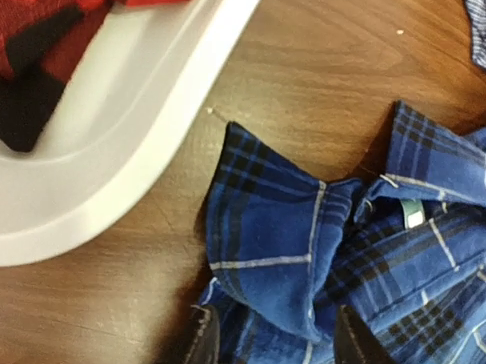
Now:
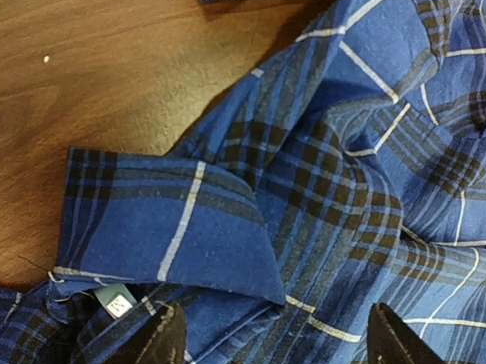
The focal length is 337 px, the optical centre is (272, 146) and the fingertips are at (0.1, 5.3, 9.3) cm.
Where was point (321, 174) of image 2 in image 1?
out of view
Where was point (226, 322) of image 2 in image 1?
[484, 245]
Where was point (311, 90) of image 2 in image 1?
out of view
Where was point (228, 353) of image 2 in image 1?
[478, 265]
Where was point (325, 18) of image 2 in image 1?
out of view
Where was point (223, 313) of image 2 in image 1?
[485, 239]
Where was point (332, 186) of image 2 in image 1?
out of view
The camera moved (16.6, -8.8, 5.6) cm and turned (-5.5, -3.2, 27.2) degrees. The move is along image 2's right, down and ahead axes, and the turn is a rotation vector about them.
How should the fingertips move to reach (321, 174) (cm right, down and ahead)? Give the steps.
Same point in image 1: out of view, so can't triangulate
Depth ≈ 13.5 cm
Right of the camera = (x - centre x) * depth / focal length = (321 - 272) * 13.5 / 337 = 2.0 cm
Down from the camera = (y - centre y) * depth / focal length = (174 - 146) * 13.5 / 337 = 1.1 cm
Offset = (right, down, depth) - fingertips = (2.0, 1.1, 13.5) - (0.1, 5.3, 9.3) = (1.9, -4.2, 4.2) cm
Between the fingers? no
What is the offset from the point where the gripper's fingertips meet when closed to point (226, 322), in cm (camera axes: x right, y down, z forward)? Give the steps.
Same point in image 1: (484, 245)
Lens distortion: too large to triangulate
Depth ≈ 11.1 cm
Right of the camera ≈ -1.7 cm
Down from the camera ≈ 6.4 cm
Offset = (right, down, depth) - fingertips = (-1.7, 6.4, 11.1) - (0.1, 5.3, 9.3) = (-1.8, 1.1, 1.8) cm
Between the fingers? maybe
